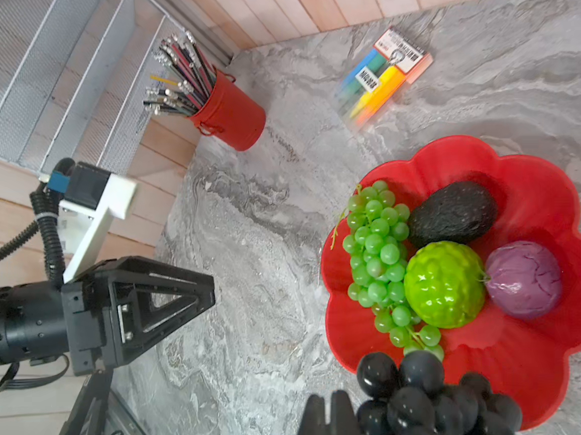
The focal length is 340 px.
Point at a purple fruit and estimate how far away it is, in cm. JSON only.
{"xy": [524, 284], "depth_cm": 26.8}
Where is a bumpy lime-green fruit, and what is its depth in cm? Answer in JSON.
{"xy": [444, 272], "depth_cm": 29.2}
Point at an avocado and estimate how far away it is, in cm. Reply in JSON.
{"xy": [454, 215], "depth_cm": 31.7}
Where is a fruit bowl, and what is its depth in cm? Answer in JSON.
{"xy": [517, 351], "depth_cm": 29.1}
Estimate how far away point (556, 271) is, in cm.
27.0
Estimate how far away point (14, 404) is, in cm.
58.7
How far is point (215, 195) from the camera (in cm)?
65.5
